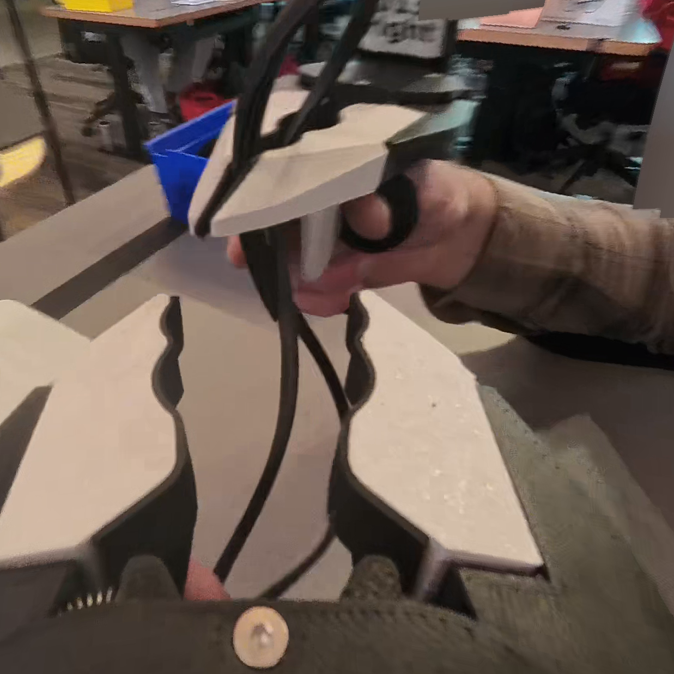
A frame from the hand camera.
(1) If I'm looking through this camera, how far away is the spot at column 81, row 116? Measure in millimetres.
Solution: About 2950mm
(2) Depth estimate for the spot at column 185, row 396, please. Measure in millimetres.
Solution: About 358mm
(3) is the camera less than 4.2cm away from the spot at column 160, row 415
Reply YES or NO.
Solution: NO
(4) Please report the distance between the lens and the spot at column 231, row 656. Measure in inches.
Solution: About 2in
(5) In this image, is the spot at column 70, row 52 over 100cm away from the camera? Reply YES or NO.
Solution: YES
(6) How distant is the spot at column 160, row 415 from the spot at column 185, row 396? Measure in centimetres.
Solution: About 30cm
